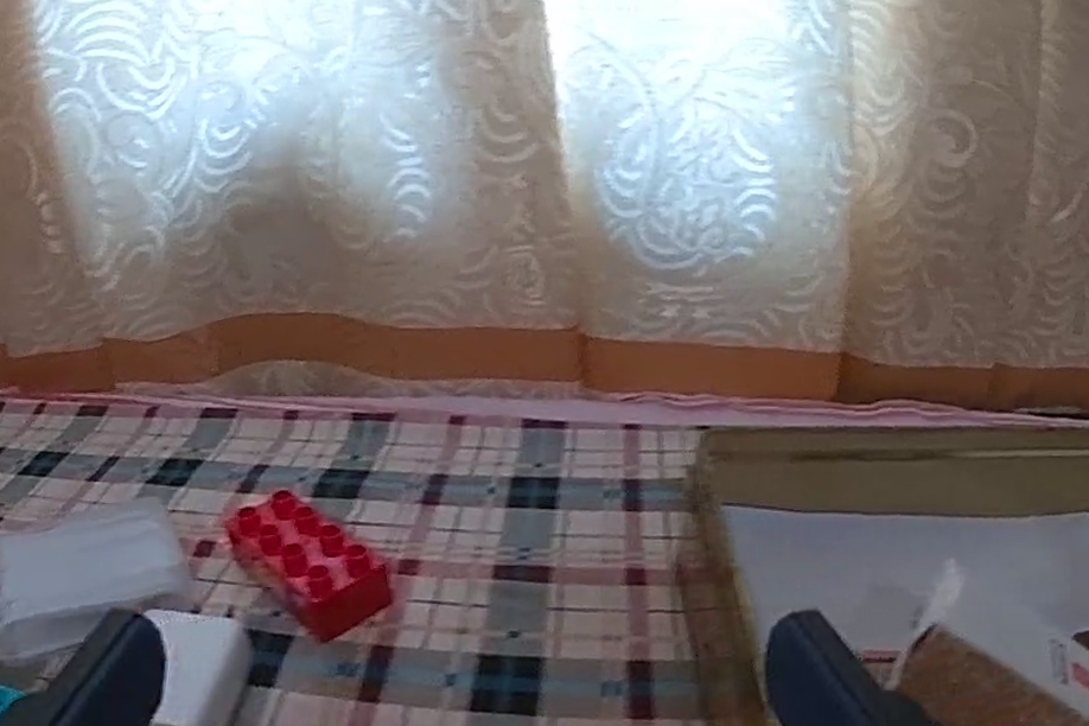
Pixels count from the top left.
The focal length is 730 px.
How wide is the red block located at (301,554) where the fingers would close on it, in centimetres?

3.3cm

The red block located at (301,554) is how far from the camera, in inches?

9.4in

